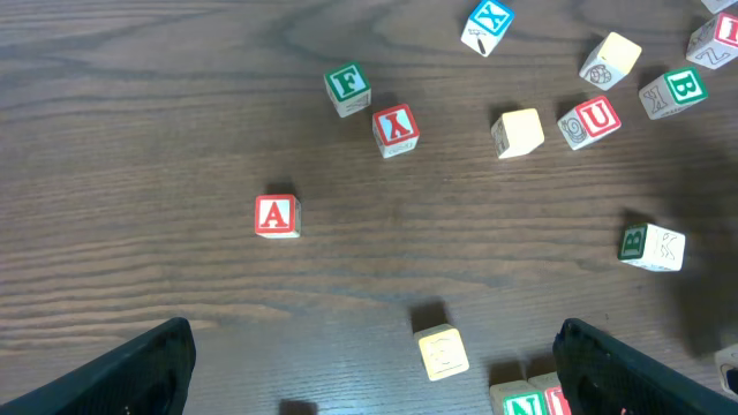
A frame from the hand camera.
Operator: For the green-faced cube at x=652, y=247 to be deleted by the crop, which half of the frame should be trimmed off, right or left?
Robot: right
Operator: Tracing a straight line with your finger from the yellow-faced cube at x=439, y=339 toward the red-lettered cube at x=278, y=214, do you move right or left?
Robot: left
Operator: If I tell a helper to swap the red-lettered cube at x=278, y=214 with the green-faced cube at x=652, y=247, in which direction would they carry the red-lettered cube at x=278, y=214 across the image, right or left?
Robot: right
